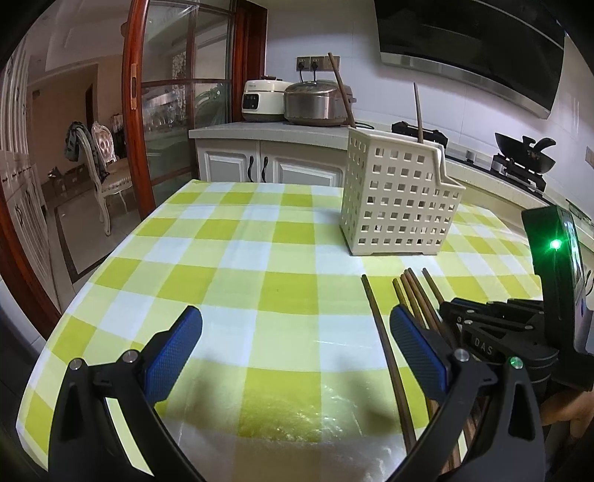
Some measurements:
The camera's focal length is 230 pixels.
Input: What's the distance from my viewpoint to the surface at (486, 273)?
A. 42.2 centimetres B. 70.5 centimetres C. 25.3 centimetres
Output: C
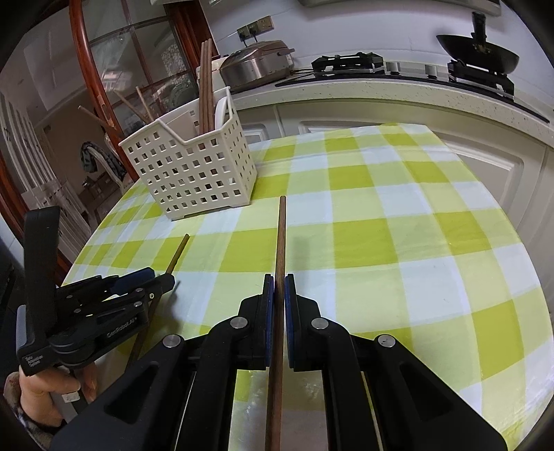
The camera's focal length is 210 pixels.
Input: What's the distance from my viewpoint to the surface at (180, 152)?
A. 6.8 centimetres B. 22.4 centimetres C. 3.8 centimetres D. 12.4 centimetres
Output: B
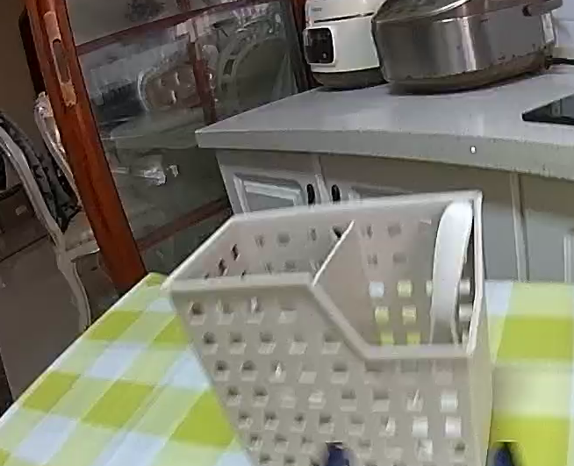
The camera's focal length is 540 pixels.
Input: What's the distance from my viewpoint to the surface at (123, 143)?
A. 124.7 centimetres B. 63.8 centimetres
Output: A
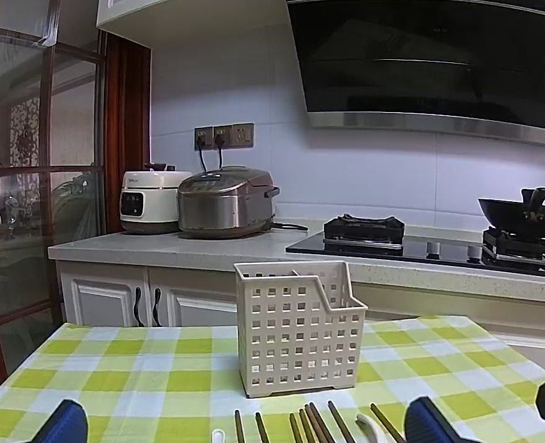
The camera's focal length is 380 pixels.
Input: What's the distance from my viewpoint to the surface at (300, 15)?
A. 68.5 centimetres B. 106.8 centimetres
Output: B
